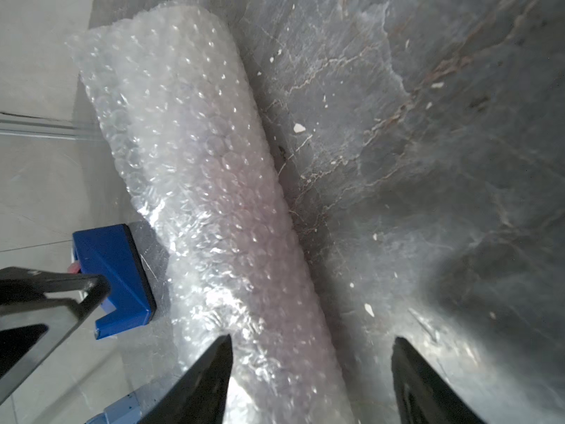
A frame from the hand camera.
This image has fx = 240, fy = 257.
For alignment with the bubble wrap at x=160, y=65, is a left correction of the hand required? Return JSON.

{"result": true}

Determine the vertical component, in the gripper camera image, of the bubble wrap at x=160, y=65's offset from the gripper's pointing line. Answer in centimeters. Return JSON. Count down as positive.

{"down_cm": -10}

How much farther forward along the approach axis is the bubble wrap at x=160, y=65 than the fingertips? Answer in centimeters. Return JSON.

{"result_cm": 9}

